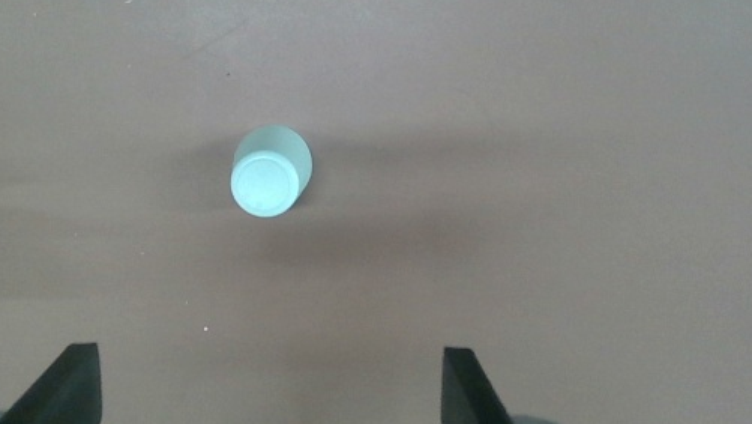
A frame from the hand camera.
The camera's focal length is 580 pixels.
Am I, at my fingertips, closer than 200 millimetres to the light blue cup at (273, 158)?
nope
